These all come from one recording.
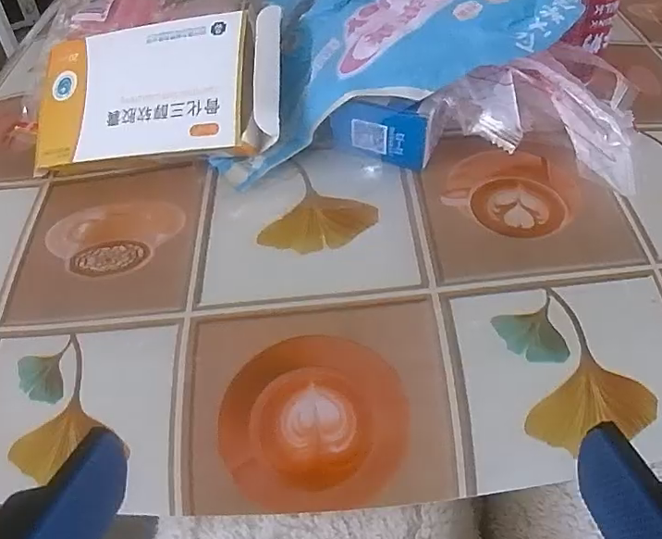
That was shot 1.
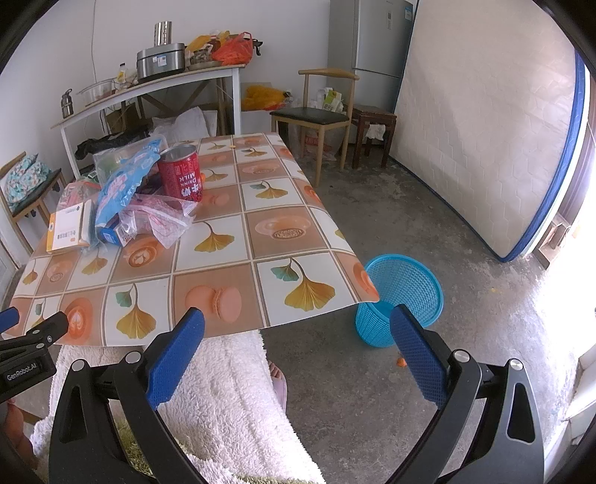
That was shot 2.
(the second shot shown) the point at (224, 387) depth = 7.0 in
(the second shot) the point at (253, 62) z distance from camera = 67.2 in
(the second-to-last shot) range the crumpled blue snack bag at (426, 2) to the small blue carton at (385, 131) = 2.5 in
